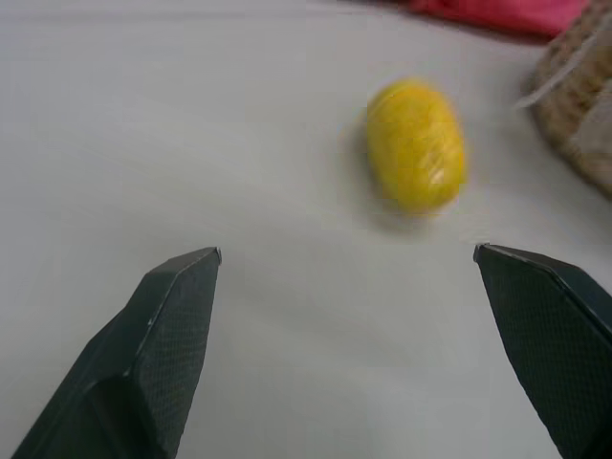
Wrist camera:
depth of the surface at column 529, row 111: 29.1 centimeters
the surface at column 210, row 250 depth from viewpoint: 9.5 centimeters
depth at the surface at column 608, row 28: 22.3 centimeters
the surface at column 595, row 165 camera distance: 24.6 centimeters
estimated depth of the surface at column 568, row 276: 7.0 centimeters
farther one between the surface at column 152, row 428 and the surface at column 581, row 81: the surface at column 581, row 81
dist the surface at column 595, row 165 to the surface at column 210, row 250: 26.8 centimeters
